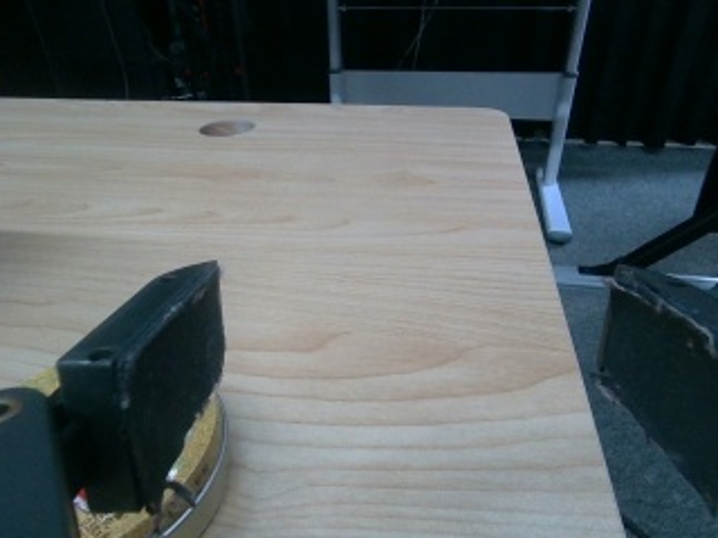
Which is at a greater distance from the camera, the wooden counter at <337, 225> or the small round gold-rimmed dish at <196, 476>? -> wooden counter
Which is at a greater distance from the camera, the spot at <247, 368> or the spot at <167, 115>? -> spot at <167, 115>
Which is at a greater distance from the camera, the spot at <10, 397> or the spot at <378, 462>? -> spot at <378, 462>
Which is at a greater distance from the camera, the spot at <425, 451> or the spot at <236, 252>? -> spot at <236, 252>
Please tell me the depth of the spot at <573, 151> as seen from the camera. Give it in cm. Leave out the unit. -> 192.4
In three-dimensional space, how far apart are the wooden counter at <337, 225> and the spot at <247, 368>? Give it in cm. Leave out the unit. -> 11.7
